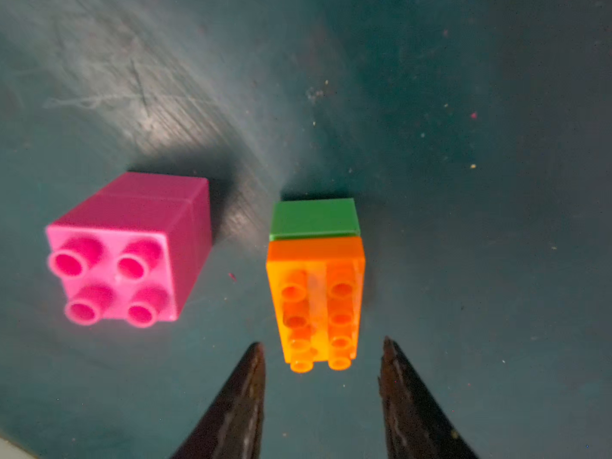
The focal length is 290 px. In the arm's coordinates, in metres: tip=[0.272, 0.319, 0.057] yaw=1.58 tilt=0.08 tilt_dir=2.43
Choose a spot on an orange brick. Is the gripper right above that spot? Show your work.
Orange brick: pixel (316, 300)
Going straight down, the gripper lands at: (311, 327)
Gap right in the image ≈ 0.001 m
Gap up in the image ≈ 0.012 m
Image right, in the arm's axes = (cos(yaw), sin(yaw)) = (cos(1.58), sin(1.58)) = (-0.009, 1.000)
Image up, in the arm's axes = (-sin(yaw), cos(yaw)) = (-1.000, -0.009)
Move = gap right × image right + gap up × image up = 0.001 × (-0.009, 1.000) + 0.012 × (-1.000, -0.009) = (-0.012, 0.001) m
New position = tip + move = (0.272, 0.319) + (-0.012, 0.001) = (0.260, 0.320) m
Distance to move = √((-0.012)² + 0.001²) = 0.012 m
Lined up (within 0.02 m)? 0.012 < 0.02, so yes
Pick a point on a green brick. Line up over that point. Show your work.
Green brick: pixel (315, 219)
Going straight down, the gripper lands at: (311, 327)
Gap right in the image ≈ 0.001 m
Gap up in the image ≈ 0.033 m
Image right, in the arm's axes = (cos(yaw), sin(yaw)) = (cos(1.58), sin(1.58)) = (-0.009, 1.000)
Image up, in the arm's axes = (-sin(yaw), cos(yaw)) = (-1.000, -0.009)
Move = gap right × image right + gap up × image up = 0.001 × (-0.009, 1.000) + 0.033 × (-1.000, -0.009) = (-0.033, 0.001) m
New position = tip + move = (0.272, 0.319) + (-0.033, 0.001) = (0.239, 0.320) m
Distance to move = √((-0.033)² + 0.001²) = 0.033 m
Lined up already (within 0.02 m)? 0.033 ≥ 0.02, so no
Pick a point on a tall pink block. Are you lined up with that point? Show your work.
Tall pink block: pixel (128, 247)
Going straight down, the gripper lands at: (311, 327)
Gap right in the image ≈ -0.053 m
Gap up in the image ≈ 0.039 m
Image right, in the arm's axes = (cos(yaw), sin(yaw)) = (cos(1.58), sin(1.58)) = (-0.009, 1.000)
Image up, in the arm's axes = (-sin(yaw), cos(yaw)) = (-1.000, -0.009)
Move = gap right × image right + gap up × image up = -0.053 × (-0.009, 1.000) + 0.039 × (-1.000, -0.009) = (-0.039, -0.053) m
New position = tip + move = (0.272, 0.319) + (-0.039, -0.053) = (0.233, 0.266) m
Distance to move = √((-0.039)² + (-0.053)²) = 0.066 m
Lined up (within 0.02 m)? 0.066 ≥ 0.02, so no
